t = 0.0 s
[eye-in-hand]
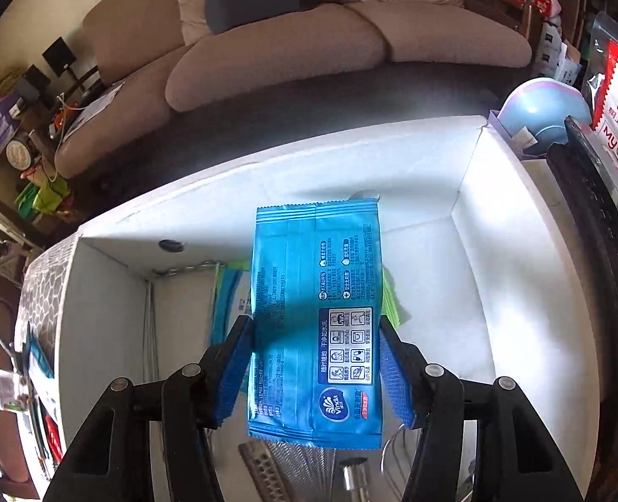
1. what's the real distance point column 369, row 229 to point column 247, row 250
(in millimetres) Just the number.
119
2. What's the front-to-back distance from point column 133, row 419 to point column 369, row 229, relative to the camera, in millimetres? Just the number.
73
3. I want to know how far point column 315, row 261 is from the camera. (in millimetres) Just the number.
125
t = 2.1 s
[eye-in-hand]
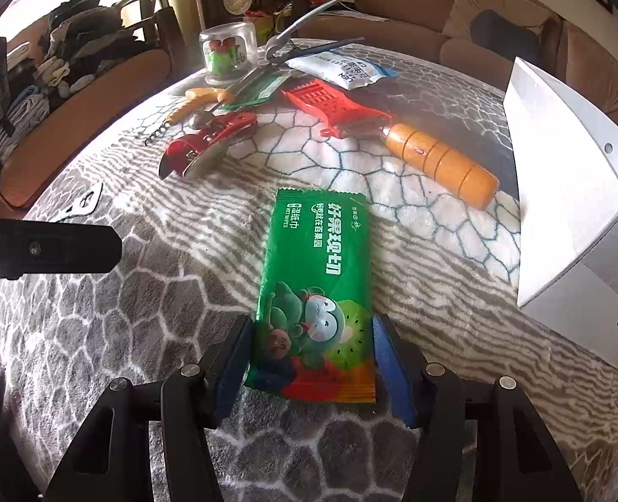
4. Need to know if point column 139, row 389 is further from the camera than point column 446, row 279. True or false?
false
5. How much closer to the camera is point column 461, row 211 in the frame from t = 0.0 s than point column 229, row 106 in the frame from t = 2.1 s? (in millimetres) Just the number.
77
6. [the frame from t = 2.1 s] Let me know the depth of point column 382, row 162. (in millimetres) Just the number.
189
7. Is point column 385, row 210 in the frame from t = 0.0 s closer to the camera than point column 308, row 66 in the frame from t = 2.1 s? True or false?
true
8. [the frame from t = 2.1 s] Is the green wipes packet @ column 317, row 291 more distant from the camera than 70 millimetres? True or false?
true
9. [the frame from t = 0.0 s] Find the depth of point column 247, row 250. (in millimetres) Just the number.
212
